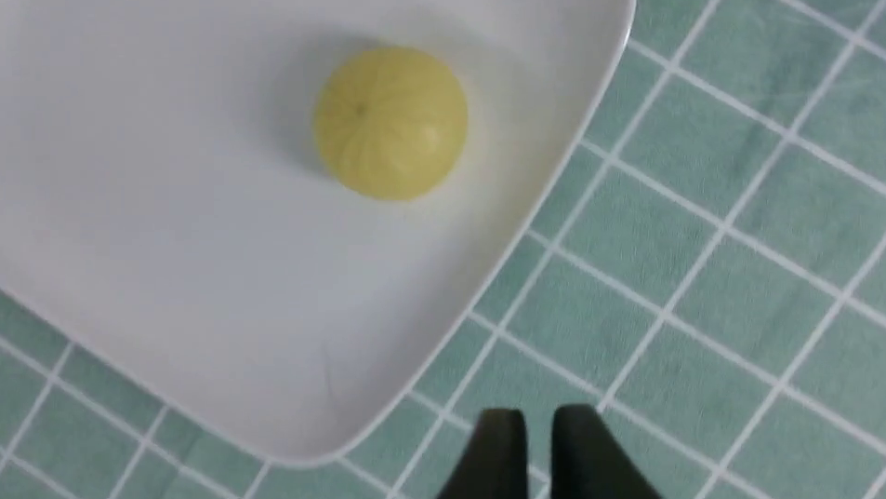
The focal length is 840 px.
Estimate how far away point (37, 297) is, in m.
0.345
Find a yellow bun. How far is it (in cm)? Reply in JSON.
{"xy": [392, 114], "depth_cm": 27.6}
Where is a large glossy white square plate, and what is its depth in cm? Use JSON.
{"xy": [136, 31], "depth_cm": 33.2}
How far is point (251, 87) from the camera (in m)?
0.325
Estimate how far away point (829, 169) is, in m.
0.306
